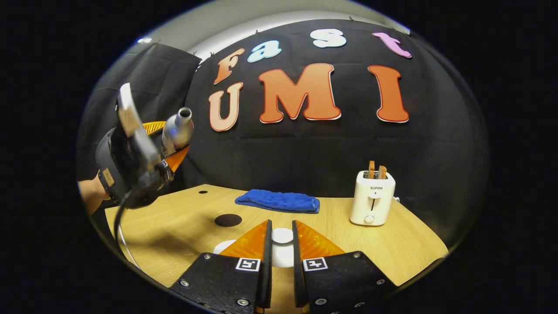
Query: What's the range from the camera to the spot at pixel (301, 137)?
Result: Approx. 60.4 cm.
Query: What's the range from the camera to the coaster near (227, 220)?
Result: Approx. 50.9 cm.
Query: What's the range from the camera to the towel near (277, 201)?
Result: Approx. 65.1 cm.
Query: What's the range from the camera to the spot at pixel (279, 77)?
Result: Approx. 53.8 cm.
